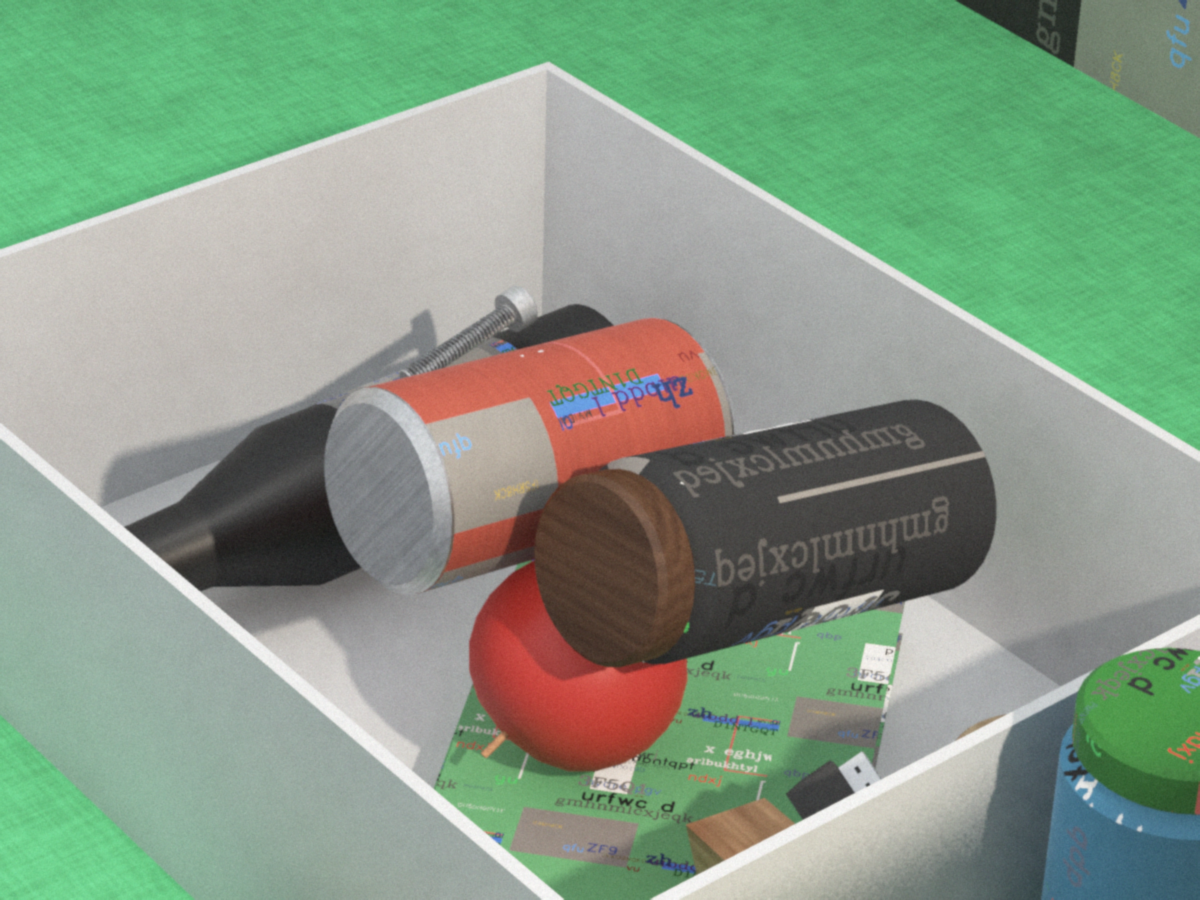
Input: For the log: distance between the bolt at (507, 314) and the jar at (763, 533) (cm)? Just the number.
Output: 23.1
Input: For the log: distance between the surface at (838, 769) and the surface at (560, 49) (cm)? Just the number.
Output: 62.9
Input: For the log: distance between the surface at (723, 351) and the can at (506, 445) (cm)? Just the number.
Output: 23.3
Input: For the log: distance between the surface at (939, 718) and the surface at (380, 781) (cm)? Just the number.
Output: 27.4
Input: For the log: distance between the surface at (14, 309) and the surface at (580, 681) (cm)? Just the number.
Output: 26.2
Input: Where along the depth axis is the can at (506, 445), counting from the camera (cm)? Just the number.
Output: 106.1
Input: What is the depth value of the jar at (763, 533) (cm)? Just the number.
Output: 103.7
